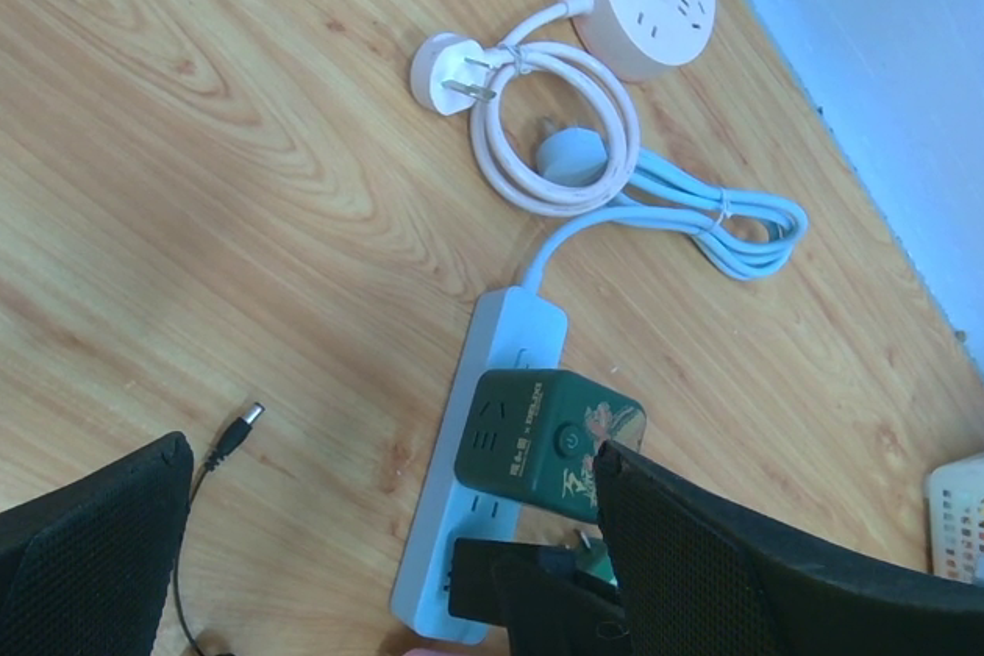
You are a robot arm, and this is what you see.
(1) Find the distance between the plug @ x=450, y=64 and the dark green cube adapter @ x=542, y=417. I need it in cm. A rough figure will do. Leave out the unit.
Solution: 17
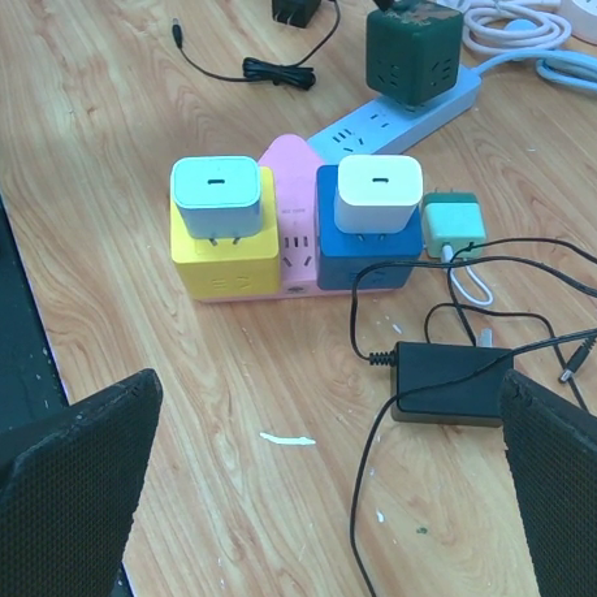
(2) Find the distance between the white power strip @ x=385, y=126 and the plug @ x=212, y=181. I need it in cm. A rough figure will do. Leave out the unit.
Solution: 22
